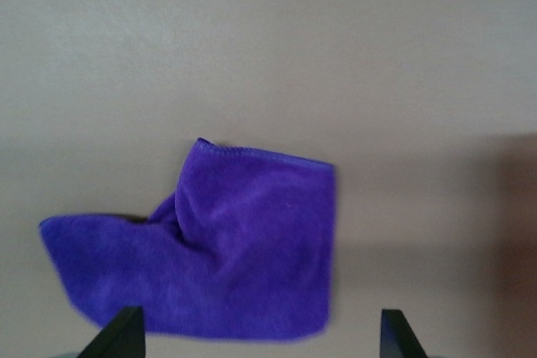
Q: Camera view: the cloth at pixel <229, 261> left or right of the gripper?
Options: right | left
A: left
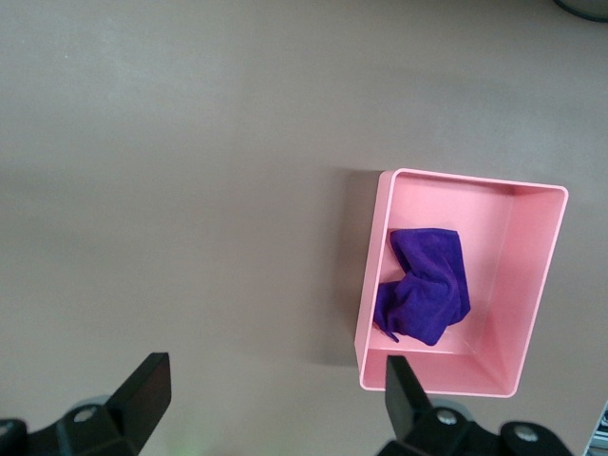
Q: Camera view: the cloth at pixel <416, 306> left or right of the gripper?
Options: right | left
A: right
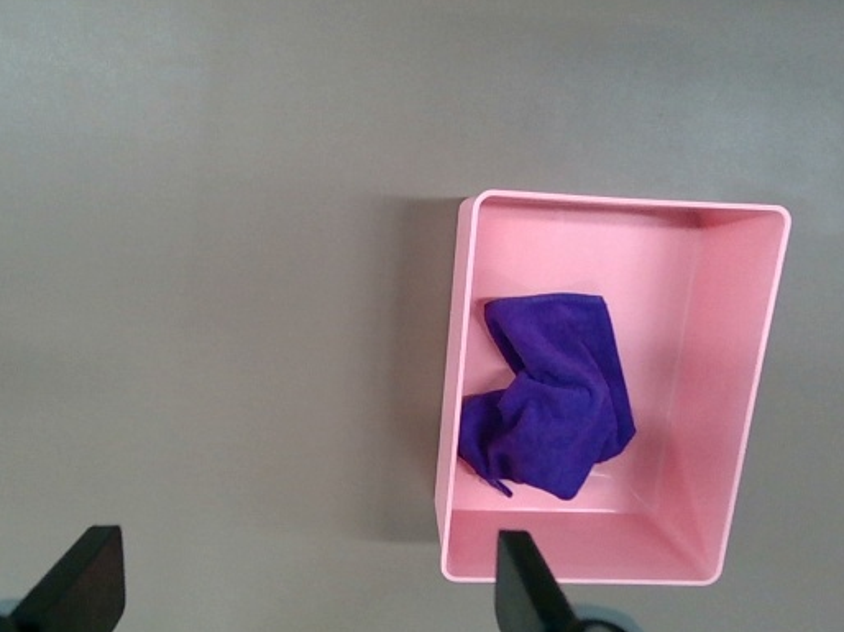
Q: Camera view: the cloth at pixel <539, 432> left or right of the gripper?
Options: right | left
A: right
